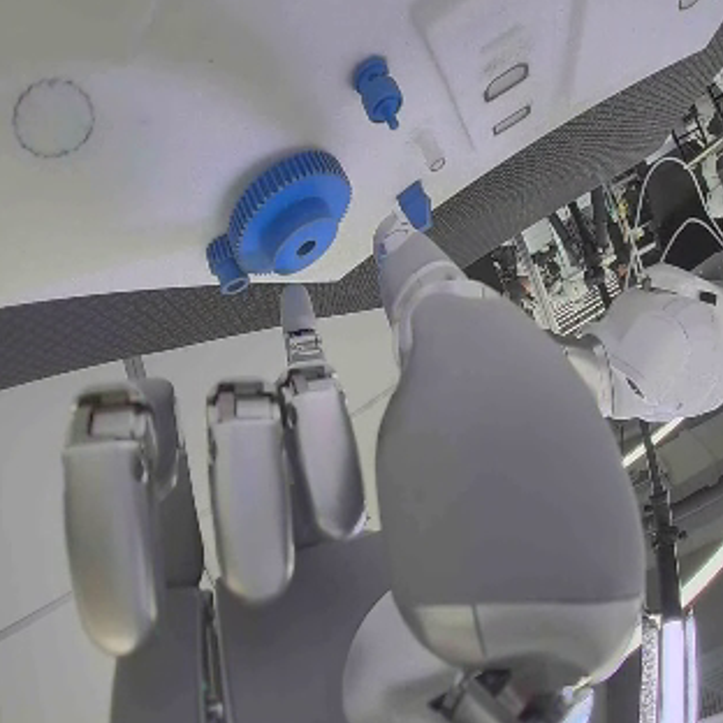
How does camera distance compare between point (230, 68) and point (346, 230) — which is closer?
point (230, 68)

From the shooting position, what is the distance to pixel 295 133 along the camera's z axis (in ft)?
0.37

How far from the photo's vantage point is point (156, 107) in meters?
0.07

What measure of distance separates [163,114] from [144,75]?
0.048 ft

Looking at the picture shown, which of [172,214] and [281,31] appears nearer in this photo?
[281,31]

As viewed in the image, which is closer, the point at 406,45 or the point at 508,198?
the point at 406,45

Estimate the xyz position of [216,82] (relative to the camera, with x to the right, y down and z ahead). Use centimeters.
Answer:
(-4.5, -6.7, 7.4)

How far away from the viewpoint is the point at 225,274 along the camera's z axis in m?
0.15

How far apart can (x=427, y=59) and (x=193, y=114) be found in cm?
8.8

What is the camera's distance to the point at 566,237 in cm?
59.8

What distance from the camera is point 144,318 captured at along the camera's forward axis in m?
0.19

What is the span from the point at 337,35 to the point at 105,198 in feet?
0.30

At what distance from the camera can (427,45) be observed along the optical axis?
0.09 metres

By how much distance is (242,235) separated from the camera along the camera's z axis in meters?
0.13

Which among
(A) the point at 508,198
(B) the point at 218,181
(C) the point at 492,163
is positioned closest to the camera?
(B) the point at 218,181

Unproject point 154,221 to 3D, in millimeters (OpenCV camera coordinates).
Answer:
(-90, -47, 112)

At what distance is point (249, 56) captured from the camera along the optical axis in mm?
72

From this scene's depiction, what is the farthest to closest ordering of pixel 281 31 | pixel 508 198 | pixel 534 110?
1. pixel 508 198
2. pixel 534 110
3. pixel 281 31

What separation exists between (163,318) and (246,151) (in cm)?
14.3

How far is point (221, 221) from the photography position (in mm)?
139

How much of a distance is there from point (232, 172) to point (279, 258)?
3.9 centimetres

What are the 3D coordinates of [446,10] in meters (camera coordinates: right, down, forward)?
(0.027, -0.093, 0.075)

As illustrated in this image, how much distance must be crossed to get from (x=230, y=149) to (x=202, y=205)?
1.15 inches
